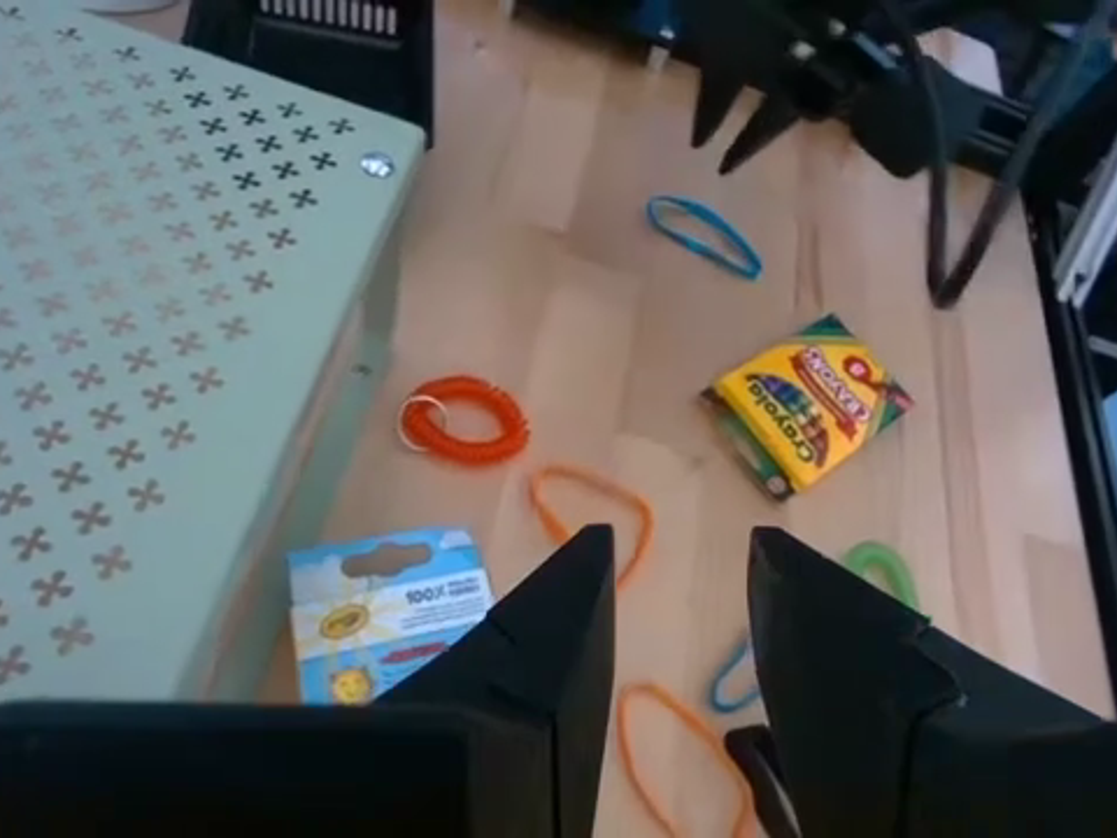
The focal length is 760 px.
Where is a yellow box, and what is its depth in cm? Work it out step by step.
Pixel: (813, 396)
Edge pixels: (767, 350), (847, 457)
Span in the image = √((847 - 767)² + (457 - 350)²) = 134 px
True span ≈ 6.9 cm
Depth = focal length × true span / span in the image = 760 × 6.9 / 134 = 39.1 cm
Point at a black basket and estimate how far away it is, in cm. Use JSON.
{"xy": [347, 47], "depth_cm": 43.1}
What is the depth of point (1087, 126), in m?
0.514
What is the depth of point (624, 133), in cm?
46.9
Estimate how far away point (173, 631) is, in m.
0.157
